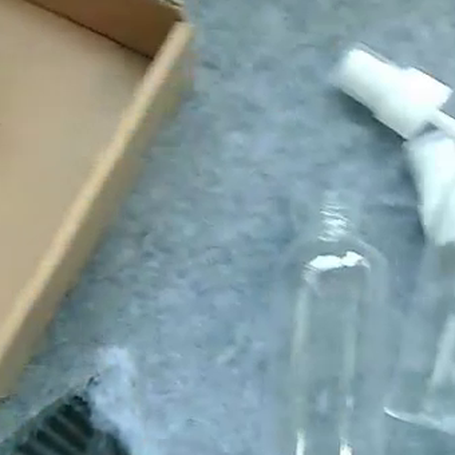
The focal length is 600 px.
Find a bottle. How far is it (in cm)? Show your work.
Position in the image: (325, 443)
Edge pixels: (271, 349), (383, 351)
Apparent size = √((383 − 271)² + (351 − 349)²) = 112 px
Physical size ≈ 4.2 cm
Depth = focal length × physical size / apparent size = 600 × 4.2 / 112 = 22.5 cm
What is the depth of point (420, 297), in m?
0.23
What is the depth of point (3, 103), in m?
0.27
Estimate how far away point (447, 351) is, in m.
0.23
